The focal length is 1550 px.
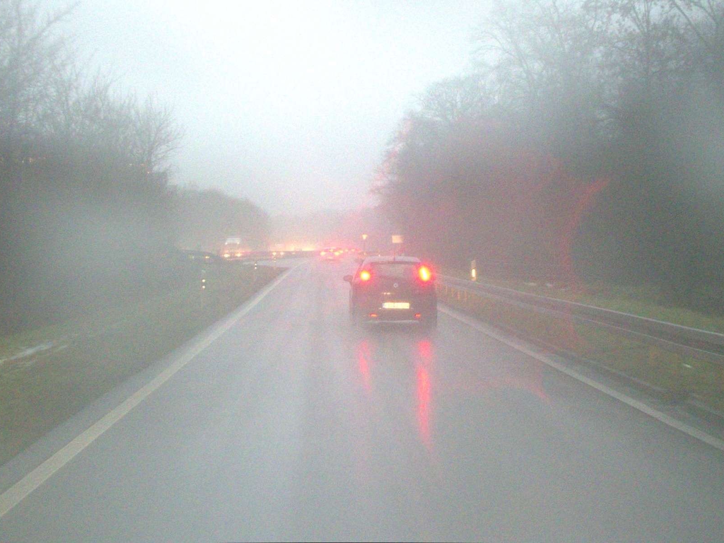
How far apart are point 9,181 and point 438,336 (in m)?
15.7

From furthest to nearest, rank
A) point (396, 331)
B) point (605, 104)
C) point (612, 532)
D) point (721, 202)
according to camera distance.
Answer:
point (605, 104)
point (721, 202)
point (396, 331)
point (612, 532)

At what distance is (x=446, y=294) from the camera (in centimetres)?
2933

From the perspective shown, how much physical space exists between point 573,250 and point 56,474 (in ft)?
231

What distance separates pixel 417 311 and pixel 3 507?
66.4 ft

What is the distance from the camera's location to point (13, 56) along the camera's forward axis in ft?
122

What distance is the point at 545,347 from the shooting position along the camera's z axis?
79.6 ft

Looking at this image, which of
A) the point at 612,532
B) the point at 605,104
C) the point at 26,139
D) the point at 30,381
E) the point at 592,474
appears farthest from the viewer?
the point at 605,104

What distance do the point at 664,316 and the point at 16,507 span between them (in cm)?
1898

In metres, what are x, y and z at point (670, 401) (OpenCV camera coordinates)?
(3.25, 1.36, 16.38)

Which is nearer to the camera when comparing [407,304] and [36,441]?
[36,441]

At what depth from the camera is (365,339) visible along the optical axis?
95.7 feet

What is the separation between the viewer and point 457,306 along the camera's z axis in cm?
2920

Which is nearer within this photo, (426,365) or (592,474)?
(592,474)

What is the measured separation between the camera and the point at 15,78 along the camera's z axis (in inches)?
1571

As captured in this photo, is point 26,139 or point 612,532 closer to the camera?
point 612,532

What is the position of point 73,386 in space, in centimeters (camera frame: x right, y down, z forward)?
(-326, 129, 1747)

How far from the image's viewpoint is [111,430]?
12.9 metres

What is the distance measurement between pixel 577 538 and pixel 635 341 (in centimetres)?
1238

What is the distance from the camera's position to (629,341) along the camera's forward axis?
66.5 feet

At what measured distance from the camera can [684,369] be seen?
60.7 ft

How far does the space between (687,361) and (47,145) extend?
28817 millimetres

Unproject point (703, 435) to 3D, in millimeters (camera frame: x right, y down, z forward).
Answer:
(2945, 1398, 13407)
